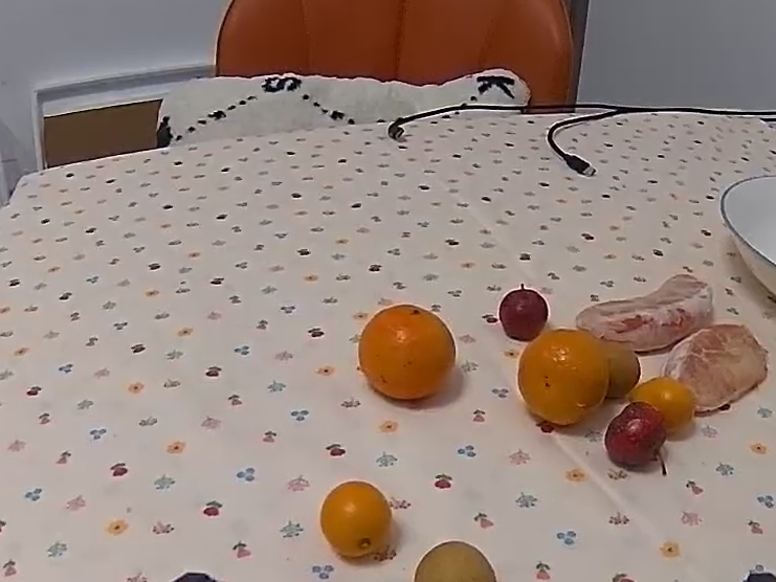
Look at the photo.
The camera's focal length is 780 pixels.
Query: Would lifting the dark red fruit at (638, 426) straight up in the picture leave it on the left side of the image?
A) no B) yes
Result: A
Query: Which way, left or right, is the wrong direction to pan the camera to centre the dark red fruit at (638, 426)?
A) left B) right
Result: A
